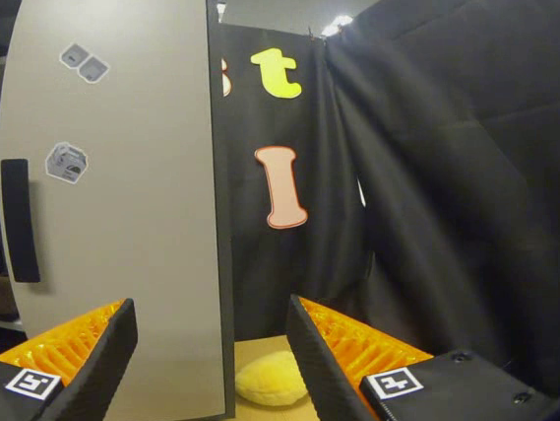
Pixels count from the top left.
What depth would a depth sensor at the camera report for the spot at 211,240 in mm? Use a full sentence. The camera sees the spot at 211,240 at a depth of 338 mm.
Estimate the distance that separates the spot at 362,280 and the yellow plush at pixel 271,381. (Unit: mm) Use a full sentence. distance from the spot at 362,280 to the yellow plush at pixel 271,381 is roughly 749 mm
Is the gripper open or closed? The gripper is open.
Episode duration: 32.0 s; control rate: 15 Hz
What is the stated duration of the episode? The stated duration of the episode is 32.0 s.
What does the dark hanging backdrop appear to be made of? The dark backdrop appears to be made of fabric.
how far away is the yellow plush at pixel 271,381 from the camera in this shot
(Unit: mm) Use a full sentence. The photo places the yellow plush at pixel 271,381 at a depth of 575 mm.
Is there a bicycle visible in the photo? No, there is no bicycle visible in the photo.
